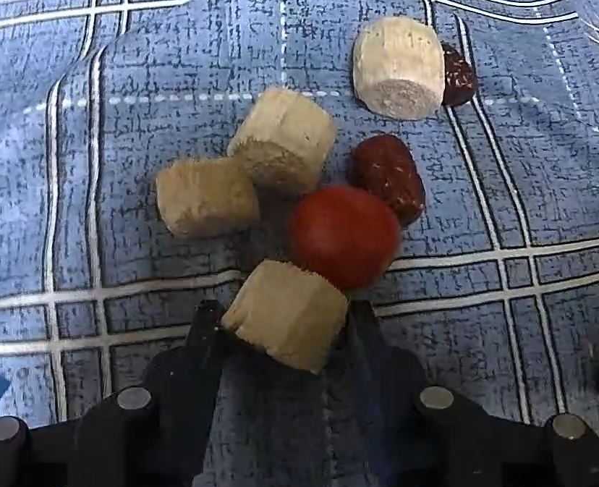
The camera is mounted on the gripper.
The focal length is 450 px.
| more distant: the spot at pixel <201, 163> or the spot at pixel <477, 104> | the spot at pixel <477, 104> |
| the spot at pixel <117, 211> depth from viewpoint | 13 centimeters |
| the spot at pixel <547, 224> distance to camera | 16 centimeters |
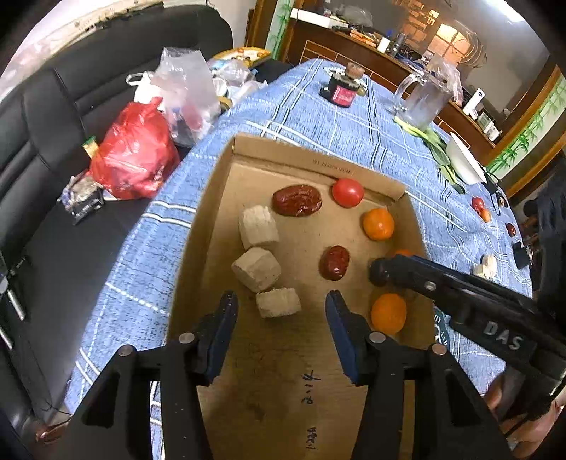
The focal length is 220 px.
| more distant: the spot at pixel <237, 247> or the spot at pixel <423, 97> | the spot at pixel <423, 97> |
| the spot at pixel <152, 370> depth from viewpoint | 6 centimeters |
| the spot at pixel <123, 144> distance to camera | 37 centimeters |
